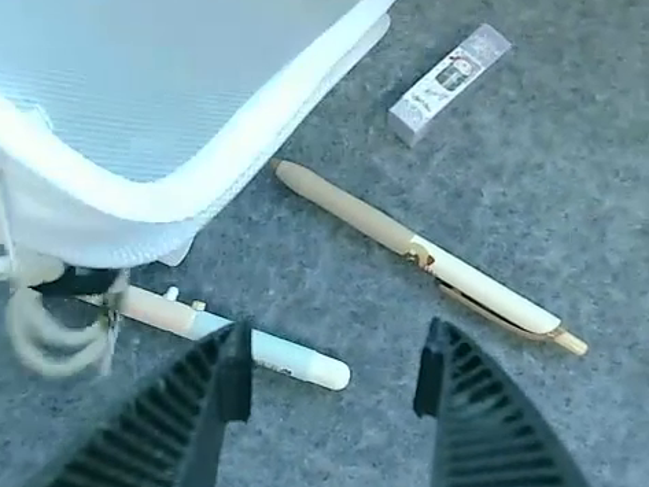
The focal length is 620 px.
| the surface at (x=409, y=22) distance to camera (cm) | 28.3 |
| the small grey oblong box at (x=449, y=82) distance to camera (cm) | 25.9 |
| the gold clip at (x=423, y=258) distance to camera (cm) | 24.5 |
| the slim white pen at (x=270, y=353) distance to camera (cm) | 23.5 |
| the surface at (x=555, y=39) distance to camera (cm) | 28.1 |
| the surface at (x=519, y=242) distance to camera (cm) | 25.5 |
